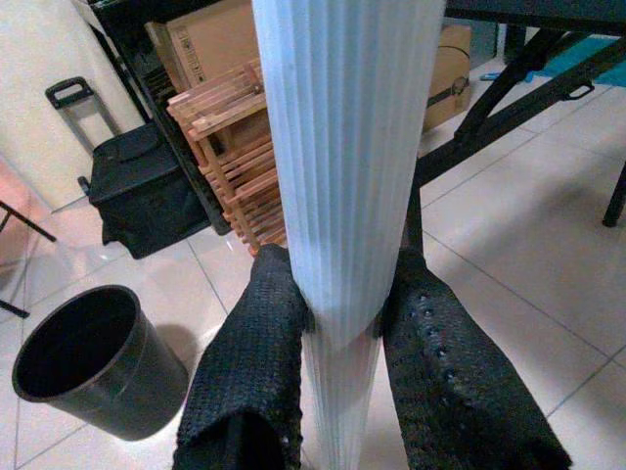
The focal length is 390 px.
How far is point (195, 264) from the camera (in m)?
1.17
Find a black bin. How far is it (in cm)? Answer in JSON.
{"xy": [115, 389], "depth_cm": 73.2}
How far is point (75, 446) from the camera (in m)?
0.89
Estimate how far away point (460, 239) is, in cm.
97.2
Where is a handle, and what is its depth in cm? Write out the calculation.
Position in the image: (85, 92)
Edge pixels: (49, 100), (87, 83)
Apparent span = √((87 − 49)² + (100 − 83)²) = 42 px
Physical span ≈ 14.9 cm
Distance from the camera = focal length × physical span ÷ apparent span = 390 × 14.9 ÷ 42 = 138.4 cm
